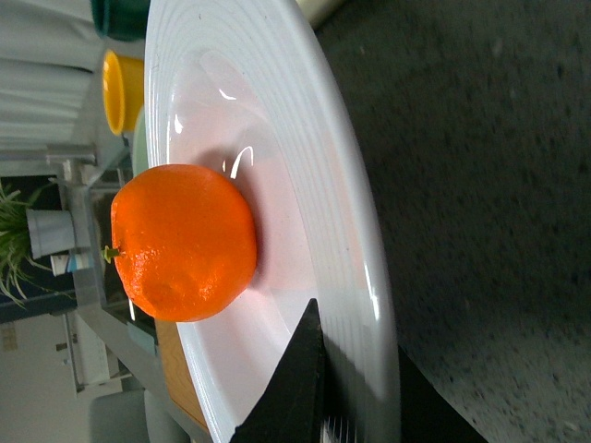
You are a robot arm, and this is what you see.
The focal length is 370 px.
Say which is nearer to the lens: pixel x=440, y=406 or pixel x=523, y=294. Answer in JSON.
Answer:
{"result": "pixel x=440, y=406"}
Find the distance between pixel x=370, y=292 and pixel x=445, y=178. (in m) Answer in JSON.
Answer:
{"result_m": 0.116}
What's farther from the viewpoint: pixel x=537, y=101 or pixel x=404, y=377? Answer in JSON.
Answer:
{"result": "pixel x=537, y=101"}
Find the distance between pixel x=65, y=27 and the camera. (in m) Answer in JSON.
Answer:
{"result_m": 0.604}
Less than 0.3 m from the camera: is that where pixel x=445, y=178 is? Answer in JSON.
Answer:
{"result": true}
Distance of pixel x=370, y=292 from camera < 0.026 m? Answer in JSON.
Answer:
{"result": false}
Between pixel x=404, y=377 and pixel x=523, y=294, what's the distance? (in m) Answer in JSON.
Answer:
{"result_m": 0.095}
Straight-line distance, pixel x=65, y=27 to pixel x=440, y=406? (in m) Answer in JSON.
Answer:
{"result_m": 0.767}
